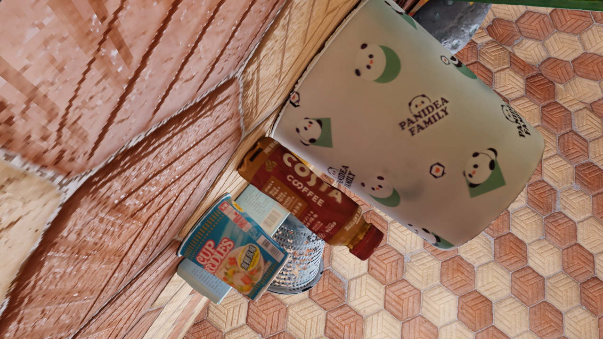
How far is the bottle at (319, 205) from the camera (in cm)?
48.9
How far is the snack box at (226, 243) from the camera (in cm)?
62.7
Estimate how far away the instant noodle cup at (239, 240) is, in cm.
52.8
